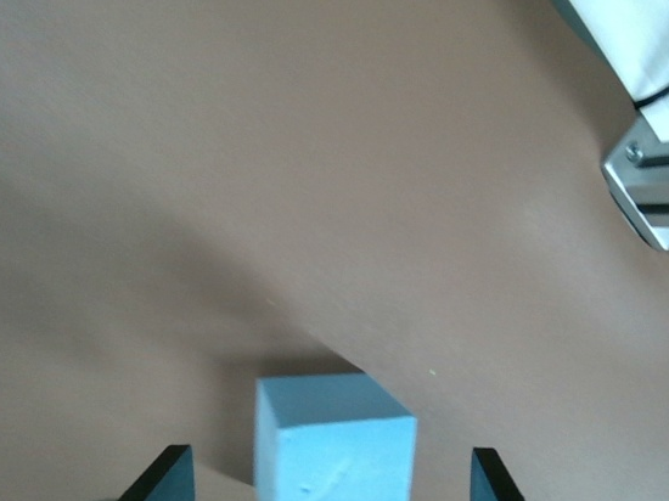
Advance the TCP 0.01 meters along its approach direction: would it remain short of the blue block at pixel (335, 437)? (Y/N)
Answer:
Y
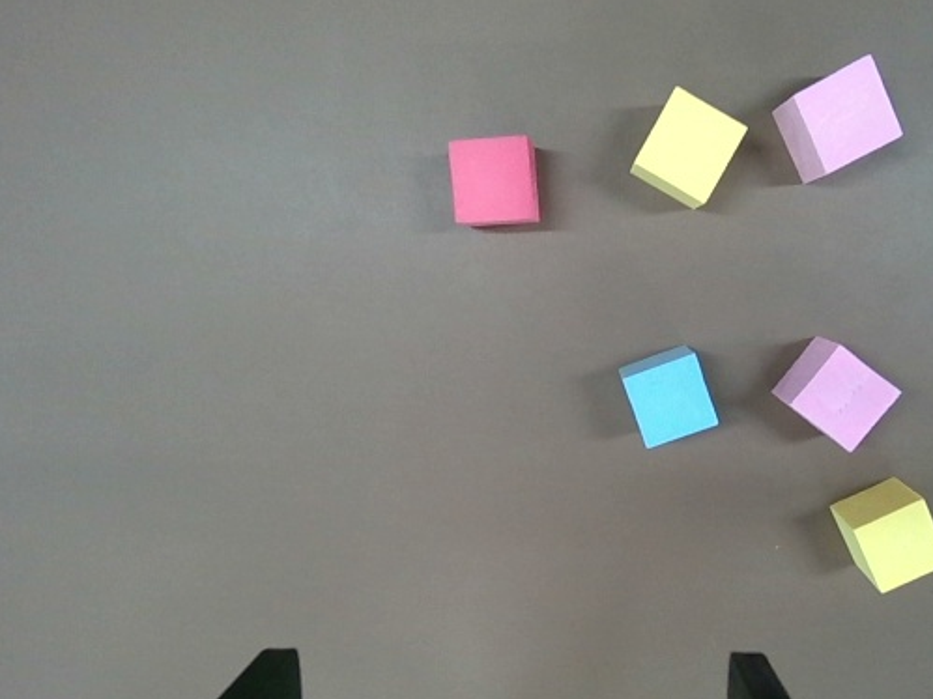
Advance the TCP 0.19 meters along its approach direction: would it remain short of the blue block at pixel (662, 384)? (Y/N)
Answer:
Y
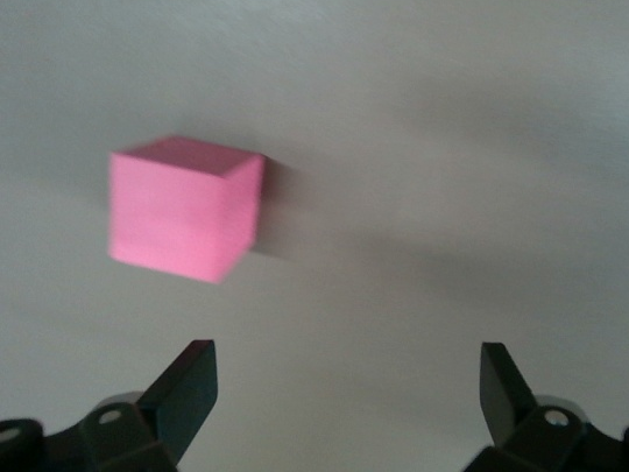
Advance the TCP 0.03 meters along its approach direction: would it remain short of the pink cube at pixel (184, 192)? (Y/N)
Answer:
Y
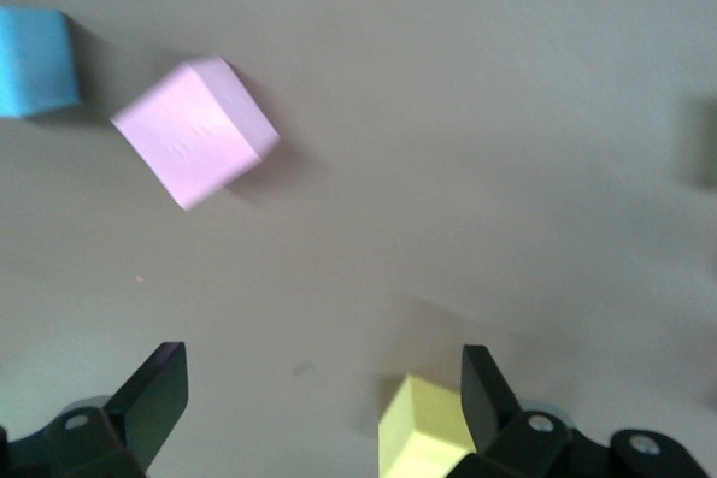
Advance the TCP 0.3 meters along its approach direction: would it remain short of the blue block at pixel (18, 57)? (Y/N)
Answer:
N
